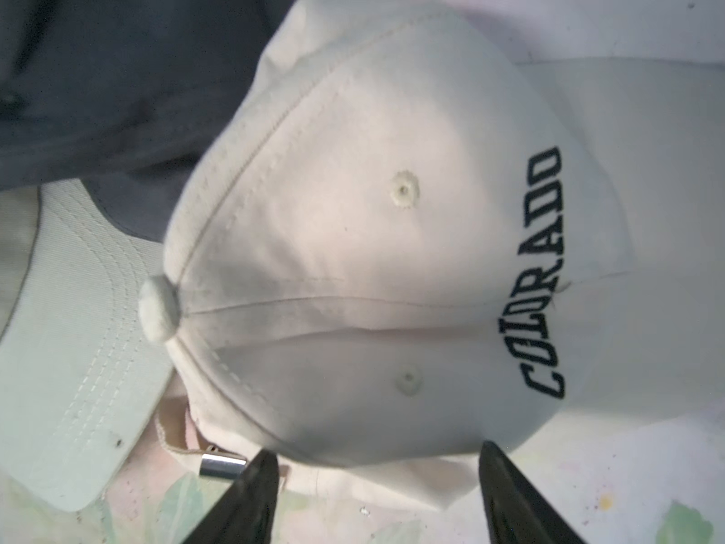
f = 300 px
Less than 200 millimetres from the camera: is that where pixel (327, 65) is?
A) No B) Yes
B) Yes
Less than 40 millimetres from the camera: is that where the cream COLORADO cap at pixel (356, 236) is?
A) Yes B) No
B) No
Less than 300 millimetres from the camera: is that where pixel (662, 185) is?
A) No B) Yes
B) Yes
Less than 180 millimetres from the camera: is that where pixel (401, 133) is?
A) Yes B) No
A) Yes
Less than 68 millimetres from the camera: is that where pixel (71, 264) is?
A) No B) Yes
A) No
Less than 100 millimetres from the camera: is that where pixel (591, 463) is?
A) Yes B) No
B) No
